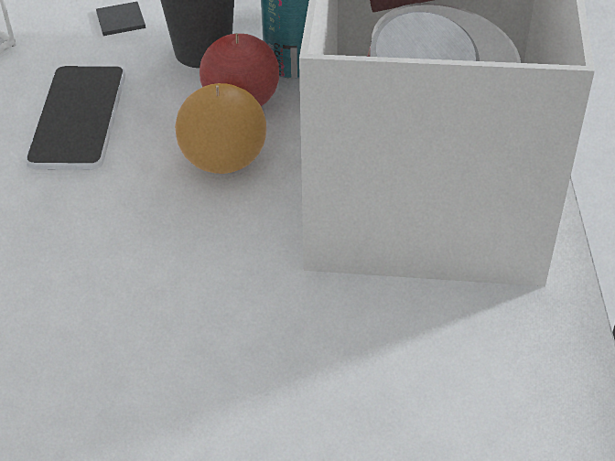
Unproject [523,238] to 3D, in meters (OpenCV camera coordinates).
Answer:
(0.171, 0.006, 0.832)

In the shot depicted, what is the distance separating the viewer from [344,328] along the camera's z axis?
2.755 feet

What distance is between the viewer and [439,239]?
2.761 feet

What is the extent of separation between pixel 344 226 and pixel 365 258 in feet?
0.132

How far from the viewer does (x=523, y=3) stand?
1019mm

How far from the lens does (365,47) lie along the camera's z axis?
3.518 feet

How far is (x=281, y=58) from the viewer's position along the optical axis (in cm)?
104.7

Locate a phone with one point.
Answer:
[76, 118]

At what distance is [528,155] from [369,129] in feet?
0.386

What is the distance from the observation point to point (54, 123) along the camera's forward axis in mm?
1011

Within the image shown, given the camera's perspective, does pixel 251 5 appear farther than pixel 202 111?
Yes

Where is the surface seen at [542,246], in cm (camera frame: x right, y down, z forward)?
(18.6, 1.3, 83.6)

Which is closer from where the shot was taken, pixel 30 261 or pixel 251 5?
pixel 30 261

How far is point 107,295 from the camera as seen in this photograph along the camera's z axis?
86.7cm

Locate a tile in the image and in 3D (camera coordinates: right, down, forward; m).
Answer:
[120,18], at (-0.205, -0.233, 1.141)

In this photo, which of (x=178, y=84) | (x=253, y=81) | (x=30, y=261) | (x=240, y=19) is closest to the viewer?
(x=30, y=261)

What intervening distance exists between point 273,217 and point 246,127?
8.3 cm

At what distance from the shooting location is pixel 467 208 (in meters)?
0.814

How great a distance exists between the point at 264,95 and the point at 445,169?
270 mm
